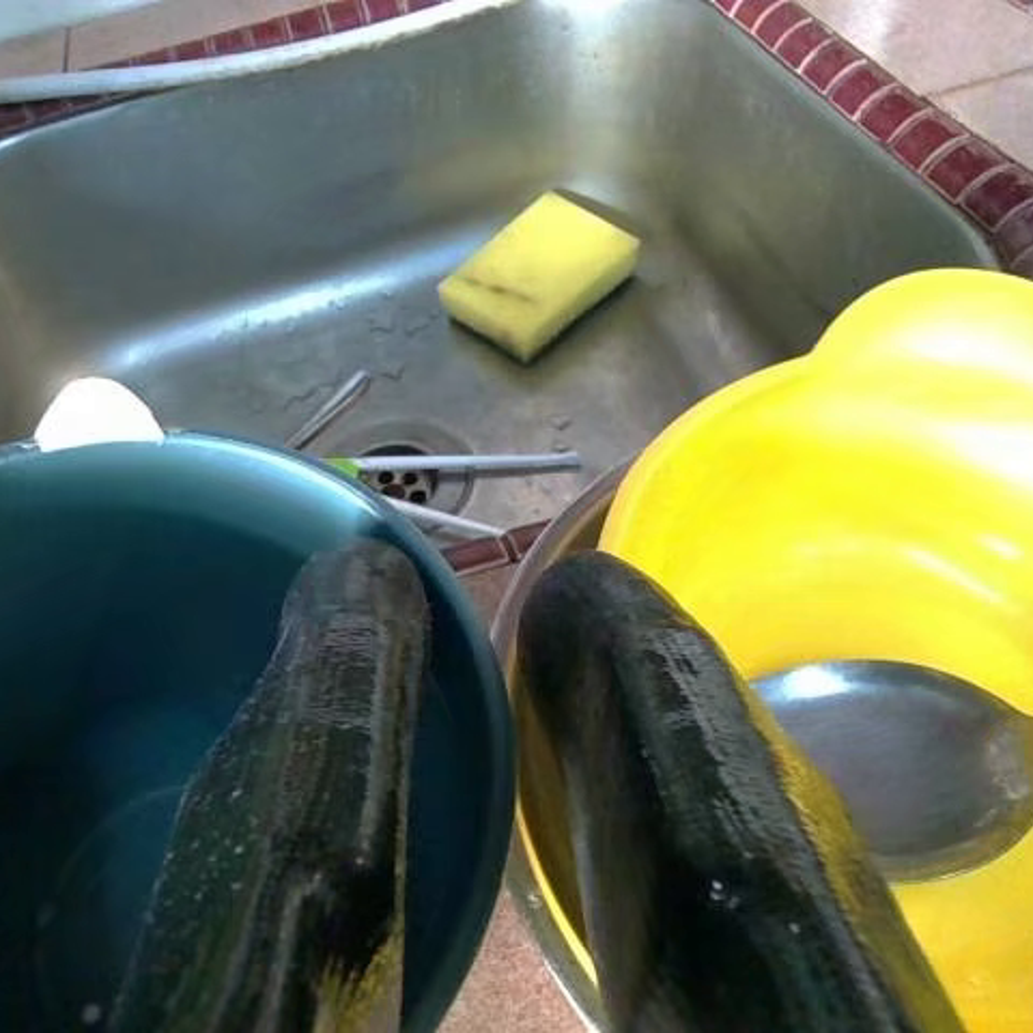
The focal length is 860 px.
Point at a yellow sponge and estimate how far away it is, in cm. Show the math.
Pixel: (560, 257)
Edge pixels: (476, 329), (602, 220)
Size in the image = sqrt((602 - 476)**2 + (329 - 220)**2) = 167 px
Physical size ~ 9.7 cm
Distance = focal length * physical size / size in the image = 860 * 9.7 / 167 = 50.0 cm
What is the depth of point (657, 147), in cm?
45.8
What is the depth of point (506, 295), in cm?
47.3
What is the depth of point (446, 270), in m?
0.513
